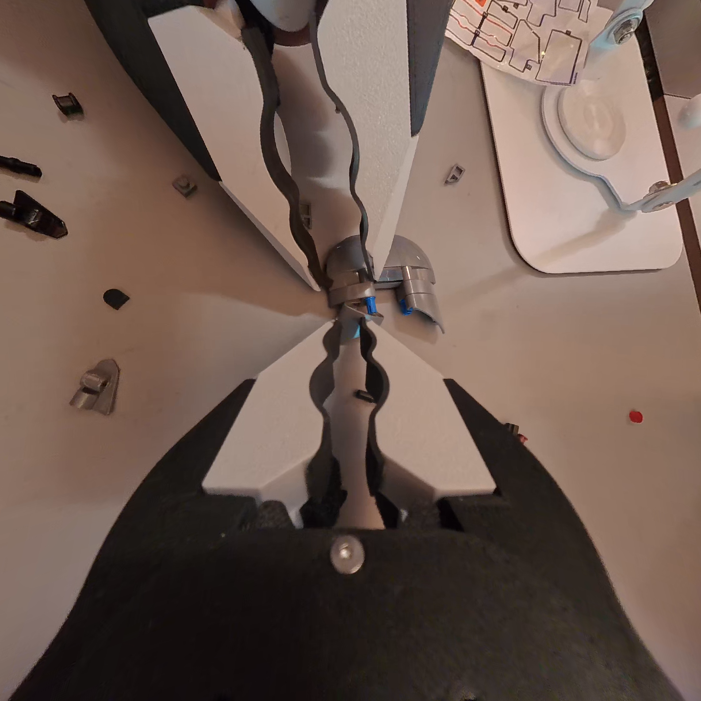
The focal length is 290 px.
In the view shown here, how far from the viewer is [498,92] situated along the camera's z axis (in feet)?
0.684

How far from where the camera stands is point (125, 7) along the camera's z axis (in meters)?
0.077

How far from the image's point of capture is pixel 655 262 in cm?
22.9

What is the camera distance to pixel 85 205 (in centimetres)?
13.9

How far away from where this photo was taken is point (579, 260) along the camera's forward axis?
21.0 cm

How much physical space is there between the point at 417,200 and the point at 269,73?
11.6 centimetres

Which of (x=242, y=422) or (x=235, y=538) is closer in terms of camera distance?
(x=235, y=538)

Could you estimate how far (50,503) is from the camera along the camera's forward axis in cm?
12.3

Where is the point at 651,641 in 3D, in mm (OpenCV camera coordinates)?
(195, 189, 191)

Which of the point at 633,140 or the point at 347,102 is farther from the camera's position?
the point at 633,140

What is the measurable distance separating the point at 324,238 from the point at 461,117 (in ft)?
0.450

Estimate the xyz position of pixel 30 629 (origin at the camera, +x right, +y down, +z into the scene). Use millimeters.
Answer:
(-126, 110, 116)

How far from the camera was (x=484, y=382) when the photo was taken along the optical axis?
0.600 feet

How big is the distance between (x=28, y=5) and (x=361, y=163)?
19.2 cm

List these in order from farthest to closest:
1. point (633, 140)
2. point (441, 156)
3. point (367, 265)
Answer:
1. point (633, 140)
2. point (441, 156)
3. point (367, 265)

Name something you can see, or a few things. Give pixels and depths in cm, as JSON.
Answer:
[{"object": "printed bag", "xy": [531, 38], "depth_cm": 21.8}, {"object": "table", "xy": [51, 292], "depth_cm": 13.1}, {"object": "blue pin", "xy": [368, 302], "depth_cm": 15.4}]

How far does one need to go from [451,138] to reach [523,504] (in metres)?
0.224

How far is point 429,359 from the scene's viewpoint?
175mm
